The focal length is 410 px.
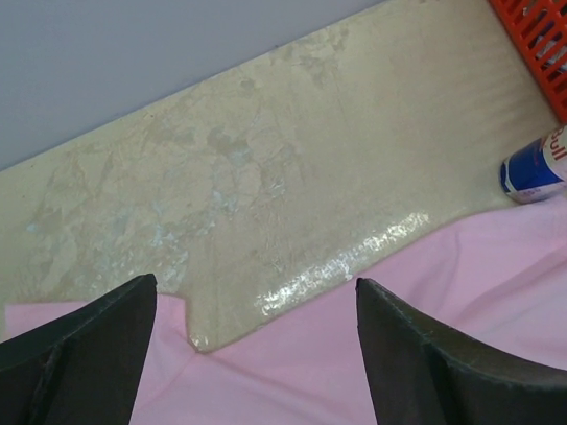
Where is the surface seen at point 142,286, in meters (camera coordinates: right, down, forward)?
(-0.046, 0.024, 0.131)

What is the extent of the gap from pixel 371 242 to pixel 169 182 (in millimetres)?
193

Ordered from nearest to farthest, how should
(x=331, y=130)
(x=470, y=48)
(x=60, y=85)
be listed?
1. (x=60, y=85)
2. (x=331, y=130)
3. (x=470, y=48)

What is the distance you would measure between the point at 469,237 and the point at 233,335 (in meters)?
0.236

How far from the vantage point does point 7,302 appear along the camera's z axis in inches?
13.04

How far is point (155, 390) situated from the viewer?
318mm

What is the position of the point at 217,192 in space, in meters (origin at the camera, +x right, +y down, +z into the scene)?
(-0.060, -0.018, 0.373)

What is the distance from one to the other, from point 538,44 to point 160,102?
15.03 inches

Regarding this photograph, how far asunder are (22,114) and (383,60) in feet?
1.115

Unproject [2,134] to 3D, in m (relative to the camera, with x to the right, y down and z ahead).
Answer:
(-0.228, -0.064, 0.325)

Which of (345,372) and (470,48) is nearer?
(345,372)

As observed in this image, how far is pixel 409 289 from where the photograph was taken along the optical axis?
36.8cm

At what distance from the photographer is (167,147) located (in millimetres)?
379

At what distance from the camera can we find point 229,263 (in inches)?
14.09

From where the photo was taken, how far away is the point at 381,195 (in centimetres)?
38.8

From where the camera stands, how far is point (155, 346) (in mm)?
323

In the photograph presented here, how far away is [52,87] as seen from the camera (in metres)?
0.310

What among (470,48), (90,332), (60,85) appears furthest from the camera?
(470,48)

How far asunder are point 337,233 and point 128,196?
7.56 inches

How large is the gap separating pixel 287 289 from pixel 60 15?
0.263 meters

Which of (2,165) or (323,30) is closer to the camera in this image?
(2,165)

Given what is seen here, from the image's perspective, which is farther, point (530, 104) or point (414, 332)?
point (530, 104)

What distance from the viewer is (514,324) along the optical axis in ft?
1.181
